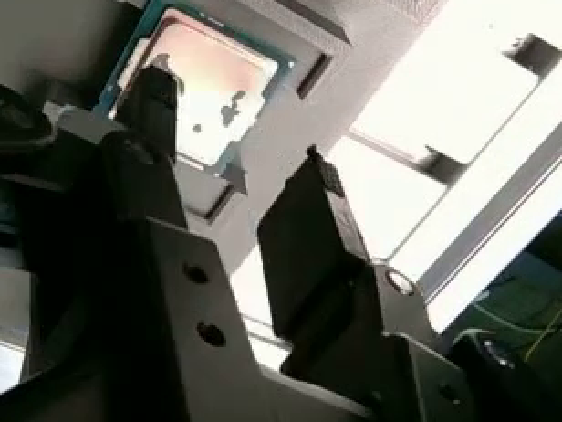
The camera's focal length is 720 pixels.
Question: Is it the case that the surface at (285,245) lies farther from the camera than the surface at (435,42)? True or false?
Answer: false

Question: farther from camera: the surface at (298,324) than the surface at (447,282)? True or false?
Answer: false

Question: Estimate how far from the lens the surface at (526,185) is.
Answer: 226 millimeters

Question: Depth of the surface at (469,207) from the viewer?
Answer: 229 millimeters

